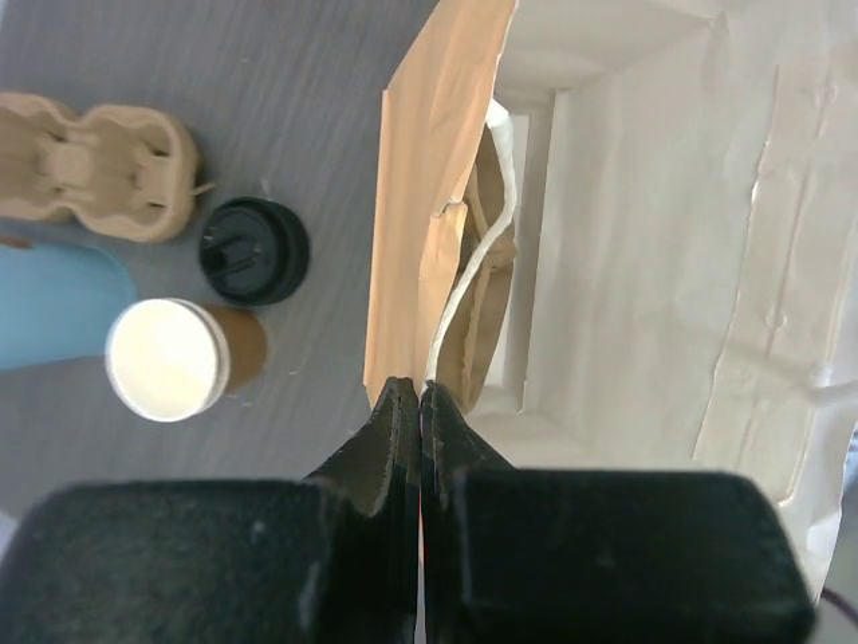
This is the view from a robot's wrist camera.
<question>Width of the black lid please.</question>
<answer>~8.6cm.</answer>
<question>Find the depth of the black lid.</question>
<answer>~41.5cm.</answer>
